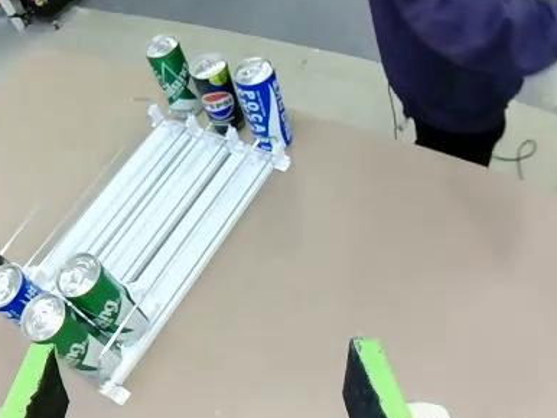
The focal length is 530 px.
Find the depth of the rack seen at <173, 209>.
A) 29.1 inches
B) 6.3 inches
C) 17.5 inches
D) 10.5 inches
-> A
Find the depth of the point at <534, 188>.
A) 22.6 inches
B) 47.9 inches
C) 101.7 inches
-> A
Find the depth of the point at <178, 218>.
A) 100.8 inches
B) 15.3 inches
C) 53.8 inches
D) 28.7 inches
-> D
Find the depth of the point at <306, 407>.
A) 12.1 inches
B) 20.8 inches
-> B
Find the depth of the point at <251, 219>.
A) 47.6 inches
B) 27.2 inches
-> B
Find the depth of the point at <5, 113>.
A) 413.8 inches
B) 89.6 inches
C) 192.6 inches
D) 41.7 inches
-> D
